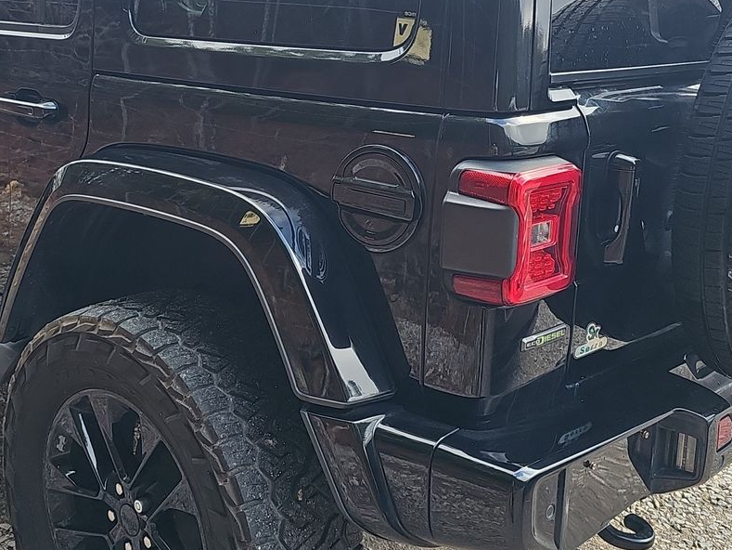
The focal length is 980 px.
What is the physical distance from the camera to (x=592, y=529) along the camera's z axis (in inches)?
73.6

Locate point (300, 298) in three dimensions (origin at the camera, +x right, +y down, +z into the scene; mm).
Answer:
(-120, 42, 1769)

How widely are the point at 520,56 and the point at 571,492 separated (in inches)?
29.9

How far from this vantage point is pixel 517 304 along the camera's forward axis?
5.55ft

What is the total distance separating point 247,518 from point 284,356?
31cm

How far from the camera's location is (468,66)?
167 centimetres

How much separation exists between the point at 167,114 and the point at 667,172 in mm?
1057

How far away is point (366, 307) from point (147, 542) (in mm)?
726

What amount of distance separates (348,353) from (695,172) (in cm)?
73

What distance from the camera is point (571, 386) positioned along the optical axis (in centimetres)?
197

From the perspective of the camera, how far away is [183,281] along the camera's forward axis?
7.79 ft

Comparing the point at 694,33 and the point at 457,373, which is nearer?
the point at 457,373

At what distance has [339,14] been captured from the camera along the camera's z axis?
184 cm

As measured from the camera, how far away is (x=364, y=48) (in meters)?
1.80

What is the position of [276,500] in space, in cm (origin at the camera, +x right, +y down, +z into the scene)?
(-17, 42, 187)

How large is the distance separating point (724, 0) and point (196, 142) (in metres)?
1.17

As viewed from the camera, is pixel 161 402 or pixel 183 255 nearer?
pixel 161 402

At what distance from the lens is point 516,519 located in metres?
1.67

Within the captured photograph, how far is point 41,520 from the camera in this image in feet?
7.44

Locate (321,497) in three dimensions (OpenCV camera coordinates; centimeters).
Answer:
(-9, 43, 194)
